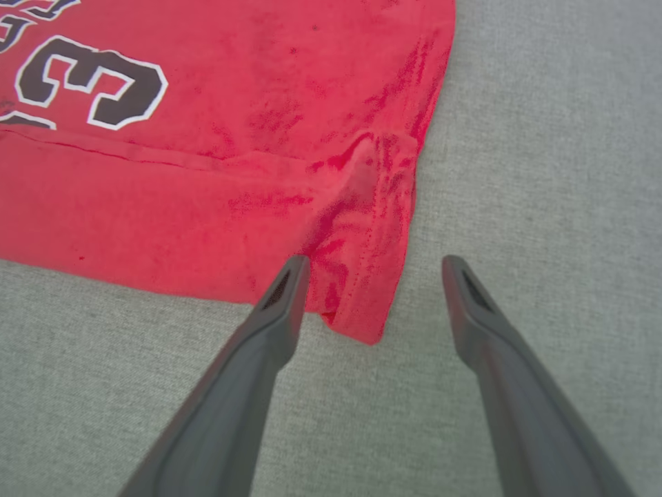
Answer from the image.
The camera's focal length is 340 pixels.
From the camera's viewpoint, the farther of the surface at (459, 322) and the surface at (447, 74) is the surface at (447, 74).
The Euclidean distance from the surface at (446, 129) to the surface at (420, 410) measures 13.5 centimetres.
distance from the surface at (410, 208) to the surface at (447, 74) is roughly 8.9 centimetres
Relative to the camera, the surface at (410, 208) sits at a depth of 15.1 centimetres.
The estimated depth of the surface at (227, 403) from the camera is 6.7 centimetres.
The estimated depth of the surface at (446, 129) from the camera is 16.9 centimetres.
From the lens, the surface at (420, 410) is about 13.8 centimetres away.
